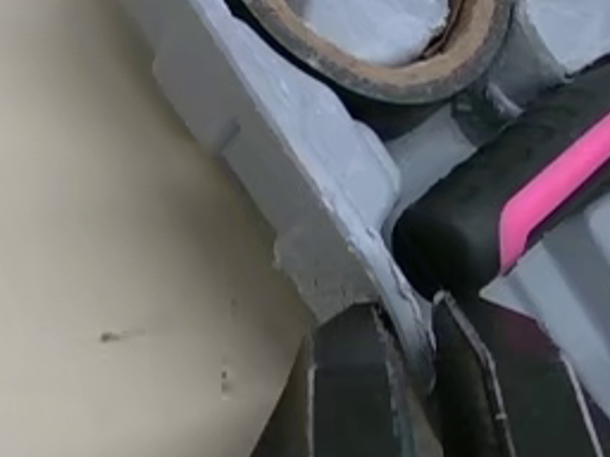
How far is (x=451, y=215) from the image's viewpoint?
0.102 meters

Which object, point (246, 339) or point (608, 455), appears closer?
point (608, 455)

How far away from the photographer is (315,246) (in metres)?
0.099

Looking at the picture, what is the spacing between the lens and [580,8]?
0.129 metres

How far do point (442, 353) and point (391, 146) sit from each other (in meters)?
0.042

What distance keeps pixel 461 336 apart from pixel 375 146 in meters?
0.031

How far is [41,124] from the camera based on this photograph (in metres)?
0.120

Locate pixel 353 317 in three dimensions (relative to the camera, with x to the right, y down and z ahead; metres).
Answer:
(0.004, 0.008, 0.084)

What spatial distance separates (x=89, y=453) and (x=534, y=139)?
6.4 cm

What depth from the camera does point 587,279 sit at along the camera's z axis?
0.413 feet

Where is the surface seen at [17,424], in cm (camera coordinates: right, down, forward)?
(-3.3, 2.3, 10.9)

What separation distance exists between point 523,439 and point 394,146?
2.36 inches

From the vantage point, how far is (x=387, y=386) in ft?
0.239

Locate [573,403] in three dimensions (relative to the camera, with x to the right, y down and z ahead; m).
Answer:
(0.020, 0.013, 0.070)

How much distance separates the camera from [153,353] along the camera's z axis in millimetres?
115

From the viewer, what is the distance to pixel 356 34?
0.111 m

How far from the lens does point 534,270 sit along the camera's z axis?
0.412 feet

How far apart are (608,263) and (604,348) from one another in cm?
1.2

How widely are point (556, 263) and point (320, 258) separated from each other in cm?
4.3
